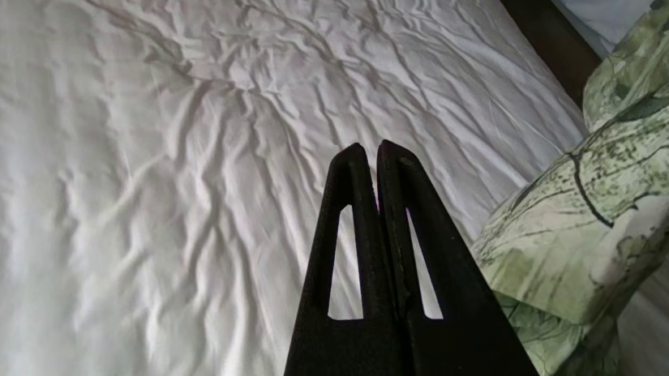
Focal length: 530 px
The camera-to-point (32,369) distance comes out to 494 mm.
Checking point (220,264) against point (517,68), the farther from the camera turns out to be point (517,68).
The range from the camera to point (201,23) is 856 mm.
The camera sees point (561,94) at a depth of 984 mm.
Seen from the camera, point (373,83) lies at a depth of 865 mm.
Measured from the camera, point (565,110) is 946 mm away.
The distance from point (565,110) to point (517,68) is 119 mm.
